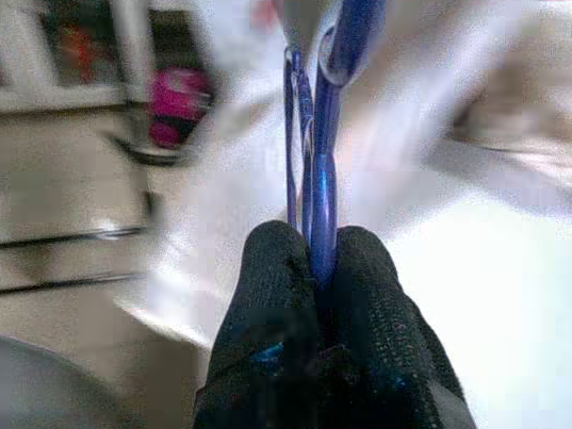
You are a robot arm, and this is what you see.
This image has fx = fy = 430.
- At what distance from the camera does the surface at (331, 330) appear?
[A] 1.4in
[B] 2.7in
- [B] 2.7in
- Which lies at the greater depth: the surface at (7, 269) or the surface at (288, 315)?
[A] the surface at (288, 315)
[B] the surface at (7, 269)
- [B] the surface at (7, 269)
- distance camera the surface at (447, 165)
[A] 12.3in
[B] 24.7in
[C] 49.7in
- [A] 12.3in
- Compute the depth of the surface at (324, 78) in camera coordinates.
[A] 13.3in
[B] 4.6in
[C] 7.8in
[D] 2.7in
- [D] 2.7in
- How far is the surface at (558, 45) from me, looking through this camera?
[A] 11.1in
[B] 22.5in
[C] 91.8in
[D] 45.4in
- [A] 11.1in
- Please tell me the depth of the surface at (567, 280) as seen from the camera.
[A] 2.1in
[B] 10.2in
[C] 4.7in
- [B] 10.2in
